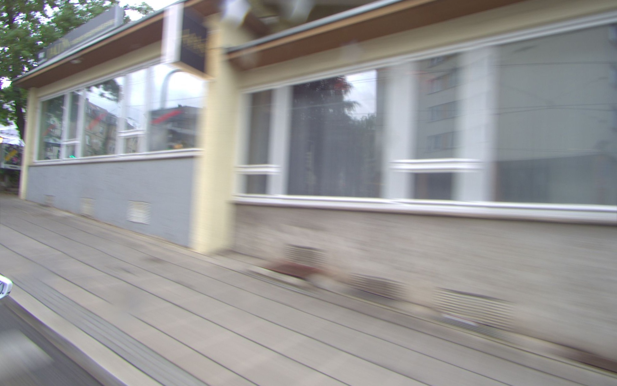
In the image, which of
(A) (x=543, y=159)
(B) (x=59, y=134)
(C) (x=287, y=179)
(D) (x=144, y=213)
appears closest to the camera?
(A) (x=543, y=159)

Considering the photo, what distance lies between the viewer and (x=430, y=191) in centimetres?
500

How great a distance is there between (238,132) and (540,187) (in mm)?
5378

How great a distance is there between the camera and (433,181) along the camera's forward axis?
500 cm

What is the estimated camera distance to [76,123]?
35.0 feet

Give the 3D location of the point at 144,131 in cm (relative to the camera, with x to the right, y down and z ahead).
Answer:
(-408, -168, 782)

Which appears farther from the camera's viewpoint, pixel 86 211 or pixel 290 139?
pixel 86 211

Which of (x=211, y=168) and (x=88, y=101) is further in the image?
(x=88, y=101)

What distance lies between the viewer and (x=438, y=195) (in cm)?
493

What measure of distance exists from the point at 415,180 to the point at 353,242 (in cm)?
138

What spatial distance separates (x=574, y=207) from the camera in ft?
12.9

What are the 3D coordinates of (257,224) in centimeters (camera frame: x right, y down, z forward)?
(-103, 42, 625)

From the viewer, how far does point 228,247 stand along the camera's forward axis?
21.9 feet

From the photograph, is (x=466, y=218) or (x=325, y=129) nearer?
(x=466, y=218)

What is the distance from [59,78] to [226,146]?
308 inches

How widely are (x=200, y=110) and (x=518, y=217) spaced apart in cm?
655

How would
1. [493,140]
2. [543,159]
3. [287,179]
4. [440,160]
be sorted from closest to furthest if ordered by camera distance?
[543,159]
[493,140]
[440,160]
[287,179]

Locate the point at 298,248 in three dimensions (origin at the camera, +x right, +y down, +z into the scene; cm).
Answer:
(-21, 81, 572)

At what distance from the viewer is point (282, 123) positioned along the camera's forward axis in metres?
6.23

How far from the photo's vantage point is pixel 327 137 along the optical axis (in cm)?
608

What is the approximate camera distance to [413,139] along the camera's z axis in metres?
5.18

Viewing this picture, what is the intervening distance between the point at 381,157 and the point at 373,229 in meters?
1.25

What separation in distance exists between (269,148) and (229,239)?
2.05 meters
